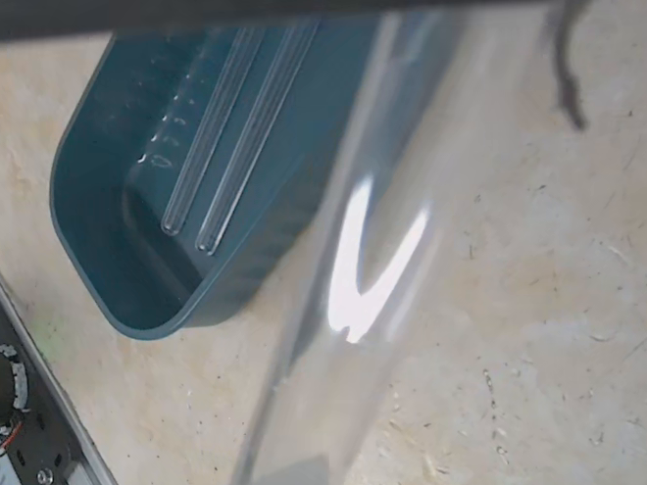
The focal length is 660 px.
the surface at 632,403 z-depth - 310 millimetres
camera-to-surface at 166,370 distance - 429 millimetres
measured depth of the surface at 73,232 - 403 millimetres
